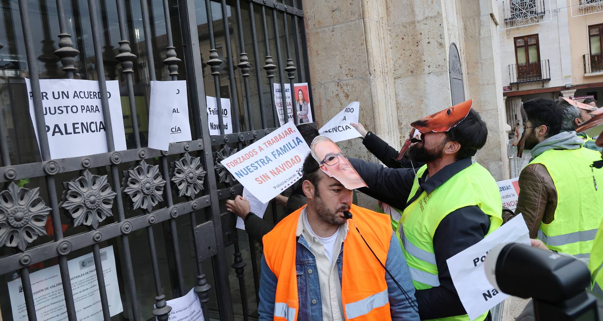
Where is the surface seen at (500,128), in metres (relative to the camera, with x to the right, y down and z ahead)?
(3.39, -0.55, 7.02)

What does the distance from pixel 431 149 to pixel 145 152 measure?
1615 mm

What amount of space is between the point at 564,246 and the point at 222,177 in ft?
8.26

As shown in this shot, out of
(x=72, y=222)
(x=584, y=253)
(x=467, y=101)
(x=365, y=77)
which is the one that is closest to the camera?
(x=72, y=222)

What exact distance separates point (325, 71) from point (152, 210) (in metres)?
1.97

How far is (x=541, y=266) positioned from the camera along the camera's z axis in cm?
75

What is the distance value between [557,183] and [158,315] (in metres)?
2.76

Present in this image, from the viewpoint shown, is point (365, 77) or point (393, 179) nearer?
point (393, 179)

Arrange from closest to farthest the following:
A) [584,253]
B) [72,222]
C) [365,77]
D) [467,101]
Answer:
[72,222], [467,101], [584,253], [365,77]

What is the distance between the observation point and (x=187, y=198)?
2473mm

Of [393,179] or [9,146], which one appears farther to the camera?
[393,179]

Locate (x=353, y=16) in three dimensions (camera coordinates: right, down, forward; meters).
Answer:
(0.47, -1.31, 3.74)

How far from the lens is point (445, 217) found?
2094mm

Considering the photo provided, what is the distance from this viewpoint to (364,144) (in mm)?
3756

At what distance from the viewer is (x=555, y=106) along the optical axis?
3.19m

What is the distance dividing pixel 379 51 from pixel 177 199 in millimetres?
2357

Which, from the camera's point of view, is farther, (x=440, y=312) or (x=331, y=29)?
(x=331, y=29)

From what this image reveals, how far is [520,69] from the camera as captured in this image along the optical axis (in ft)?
85.5

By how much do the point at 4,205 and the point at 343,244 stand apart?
57.1 inches

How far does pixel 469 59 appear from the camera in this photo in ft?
23.5

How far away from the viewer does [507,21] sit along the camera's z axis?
83.9ft

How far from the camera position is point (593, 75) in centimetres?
2431

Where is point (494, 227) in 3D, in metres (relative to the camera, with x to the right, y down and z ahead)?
(1.00, 0.35, 2.14)
